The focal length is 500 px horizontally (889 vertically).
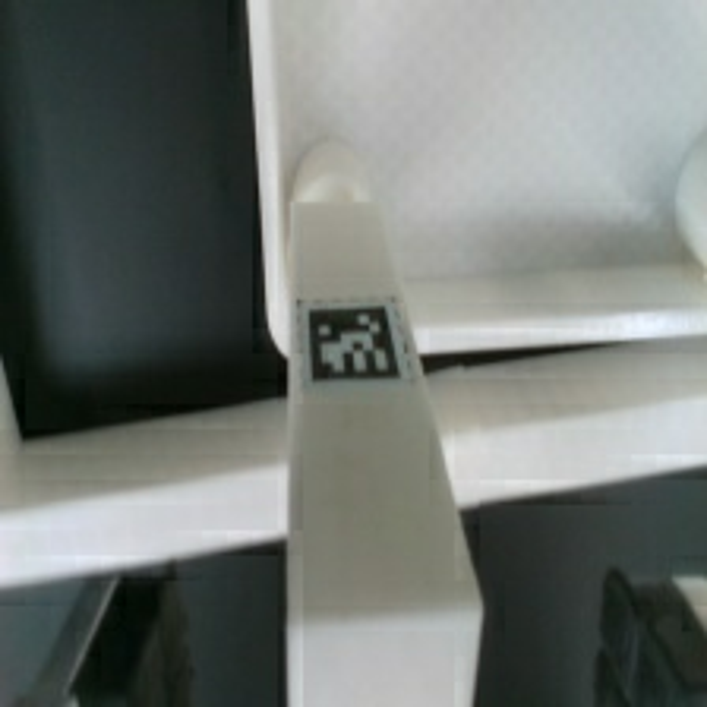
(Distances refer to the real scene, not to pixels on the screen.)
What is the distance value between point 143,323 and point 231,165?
0.186 ft

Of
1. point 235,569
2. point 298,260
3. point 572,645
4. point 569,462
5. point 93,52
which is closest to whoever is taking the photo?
point 298,260

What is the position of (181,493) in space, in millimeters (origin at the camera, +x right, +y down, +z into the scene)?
(-72, 34, 204)

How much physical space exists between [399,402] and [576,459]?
0.138 metres

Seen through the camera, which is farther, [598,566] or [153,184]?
[598,566]

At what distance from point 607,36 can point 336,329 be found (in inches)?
5.58

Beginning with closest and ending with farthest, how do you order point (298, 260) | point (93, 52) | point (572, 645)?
point (298, 260) < point (93, 52) < point (572, 645)

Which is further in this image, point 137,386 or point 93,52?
point 137,386

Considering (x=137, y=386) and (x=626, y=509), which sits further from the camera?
(x=626, y=509)

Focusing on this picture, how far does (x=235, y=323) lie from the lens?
0.219 m

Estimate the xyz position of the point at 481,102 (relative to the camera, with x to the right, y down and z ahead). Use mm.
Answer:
(49, -55, 200)

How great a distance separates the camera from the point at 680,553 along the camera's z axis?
273mm

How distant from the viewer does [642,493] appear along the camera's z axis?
0.260 meters

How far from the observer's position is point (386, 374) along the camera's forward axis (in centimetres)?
11.4

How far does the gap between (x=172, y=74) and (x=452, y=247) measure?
0.119 m

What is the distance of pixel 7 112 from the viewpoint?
0.188 meters

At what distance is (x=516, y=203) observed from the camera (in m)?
0.212

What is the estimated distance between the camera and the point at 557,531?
263 mm

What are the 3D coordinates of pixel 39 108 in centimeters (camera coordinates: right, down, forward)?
(-12.1, -5.1, 18.9)

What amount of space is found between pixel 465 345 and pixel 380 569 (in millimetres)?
130

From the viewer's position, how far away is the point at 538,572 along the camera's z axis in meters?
0.269

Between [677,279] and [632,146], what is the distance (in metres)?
0.039

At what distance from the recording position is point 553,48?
0.196 m
